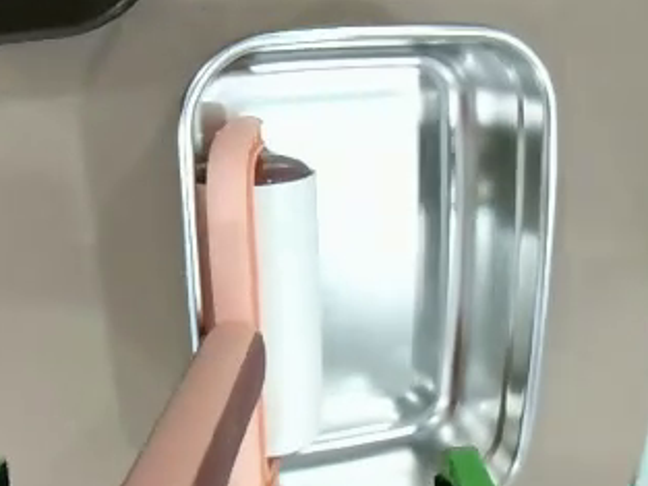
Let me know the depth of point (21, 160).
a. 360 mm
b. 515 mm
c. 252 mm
c
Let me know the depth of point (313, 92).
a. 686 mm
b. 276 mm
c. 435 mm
b
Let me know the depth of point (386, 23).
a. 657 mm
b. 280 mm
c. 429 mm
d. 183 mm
b
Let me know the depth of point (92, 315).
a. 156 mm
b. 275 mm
b
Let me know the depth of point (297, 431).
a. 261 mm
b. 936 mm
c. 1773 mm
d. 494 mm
a
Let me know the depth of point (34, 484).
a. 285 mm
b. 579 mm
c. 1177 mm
a
